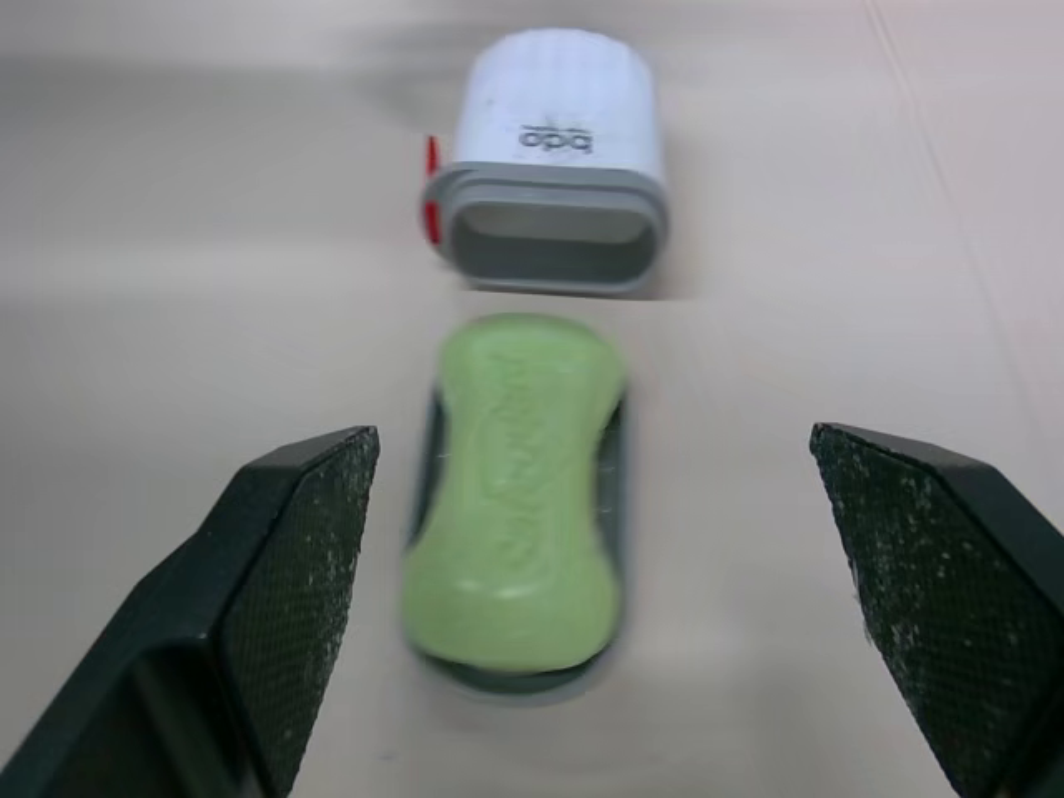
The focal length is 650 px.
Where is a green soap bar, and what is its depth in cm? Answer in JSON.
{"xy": [511, 586], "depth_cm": 13.4}
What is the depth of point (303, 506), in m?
0.07
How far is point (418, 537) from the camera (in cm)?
15.0
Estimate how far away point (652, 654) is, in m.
0.14
